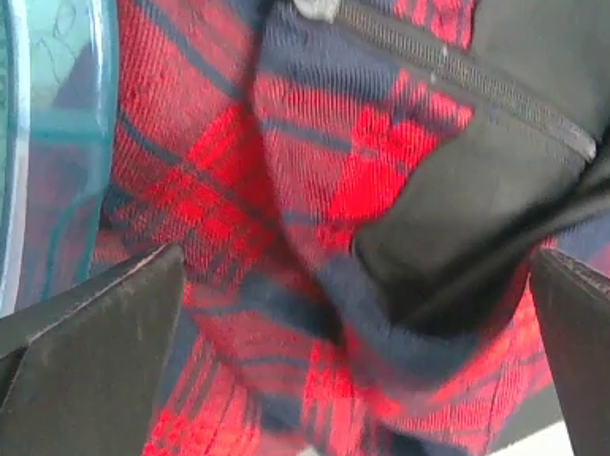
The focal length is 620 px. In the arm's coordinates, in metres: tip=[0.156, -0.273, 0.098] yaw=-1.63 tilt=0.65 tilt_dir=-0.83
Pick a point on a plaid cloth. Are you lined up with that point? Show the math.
Plaid cloth: pixel (270, 133)
Where the gripper would land if it went straight down: (341, 248)
Error right in the picture ≈ -0.015 m
Error up in the picture ≈ 0.030 m
Picture right, in the arm's axes = (cos(yaw), sin(yaw)) = (cos(-1.63), sin(-1.63)) = (-0.059, -0.998)
Picture up, in the arm's axes = (-sin(yaw), cos(yaw)) = (0.998, -0.059)
Move = error right × picture right + error up × picture up = -0.015 × (-0.059, -0.998) + 0.030 × (0.998, -0.059) = (0.031, 0.013) m
New position = tip + move = (0.156, -0.273) + (0.031, 0.013) = (0.187, -0.260) m
Distance to move = √(0.031² + 0.013²) = 0.034 m
Lined up (within 0.02 m)? 0.034 ≥ 0.02, so no
